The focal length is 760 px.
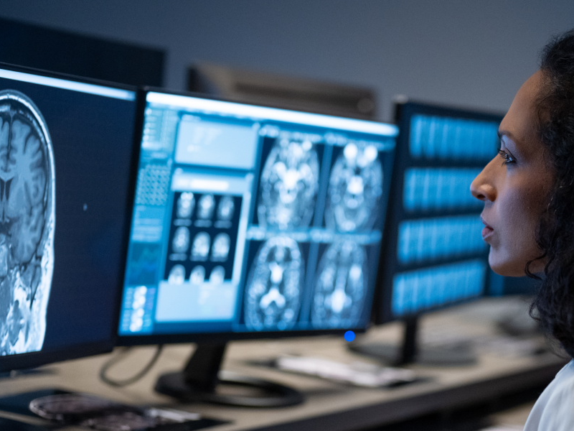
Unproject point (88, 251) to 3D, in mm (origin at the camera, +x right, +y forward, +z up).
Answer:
(-278, 1116, -51)

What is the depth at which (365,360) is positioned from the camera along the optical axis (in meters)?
1.74

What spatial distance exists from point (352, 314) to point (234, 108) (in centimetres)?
51

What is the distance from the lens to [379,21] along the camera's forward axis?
337 cm

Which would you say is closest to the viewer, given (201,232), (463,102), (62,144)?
(62,144)

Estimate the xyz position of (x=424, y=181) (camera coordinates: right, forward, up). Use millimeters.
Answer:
(303, 1663, 75)

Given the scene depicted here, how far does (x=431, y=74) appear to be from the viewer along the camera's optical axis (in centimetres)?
327

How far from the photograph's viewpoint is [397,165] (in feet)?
5.15

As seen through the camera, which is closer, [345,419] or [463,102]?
[345,419]

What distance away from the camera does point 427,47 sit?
3264mm

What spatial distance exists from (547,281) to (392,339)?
1203mm

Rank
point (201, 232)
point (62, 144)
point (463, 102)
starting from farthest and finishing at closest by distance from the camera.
point (463, 102) → point (201, 232) → point (62, 144)

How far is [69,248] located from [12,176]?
0.15m

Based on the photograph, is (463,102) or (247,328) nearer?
(247,328)

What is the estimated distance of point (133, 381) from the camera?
1.41m

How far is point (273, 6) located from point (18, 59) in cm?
235

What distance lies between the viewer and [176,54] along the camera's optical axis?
11.4 ft

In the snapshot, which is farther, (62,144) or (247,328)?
(247,328)

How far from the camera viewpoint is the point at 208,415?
123cm

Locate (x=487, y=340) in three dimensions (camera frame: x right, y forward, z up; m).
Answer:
(0.54, 2.02, -0.34)

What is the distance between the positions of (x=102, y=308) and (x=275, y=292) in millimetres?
340

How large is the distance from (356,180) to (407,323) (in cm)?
41

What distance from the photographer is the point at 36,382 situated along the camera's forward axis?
133cm
